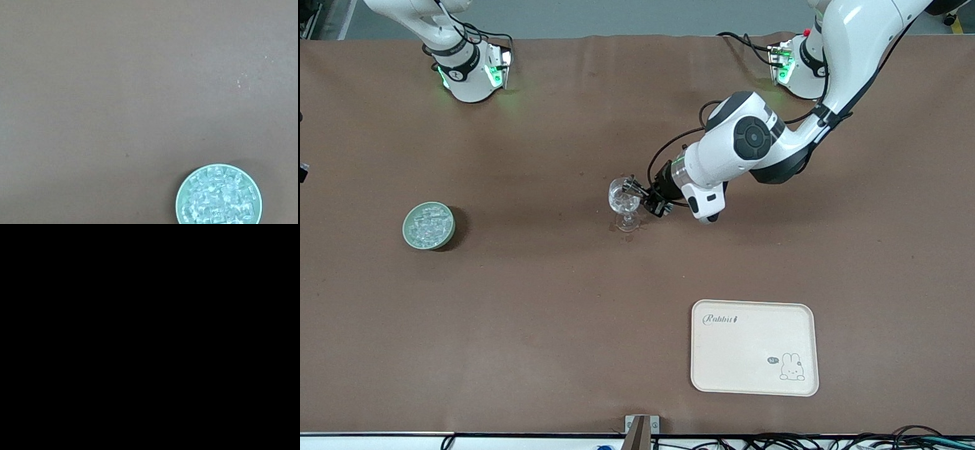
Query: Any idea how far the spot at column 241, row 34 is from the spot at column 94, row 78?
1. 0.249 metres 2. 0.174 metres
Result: 1.
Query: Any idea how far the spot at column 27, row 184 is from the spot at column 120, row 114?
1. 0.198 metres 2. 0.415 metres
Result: 1.
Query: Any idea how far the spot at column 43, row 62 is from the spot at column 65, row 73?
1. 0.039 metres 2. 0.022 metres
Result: 1.
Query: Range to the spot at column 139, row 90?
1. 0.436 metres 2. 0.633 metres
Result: 2.
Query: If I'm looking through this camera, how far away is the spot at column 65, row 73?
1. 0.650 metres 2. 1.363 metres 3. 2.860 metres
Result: 1.
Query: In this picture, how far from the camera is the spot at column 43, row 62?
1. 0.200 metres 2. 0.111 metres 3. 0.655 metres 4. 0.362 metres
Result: 3.
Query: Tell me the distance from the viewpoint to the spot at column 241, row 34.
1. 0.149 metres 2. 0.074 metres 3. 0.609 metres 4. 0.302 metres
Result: 3.
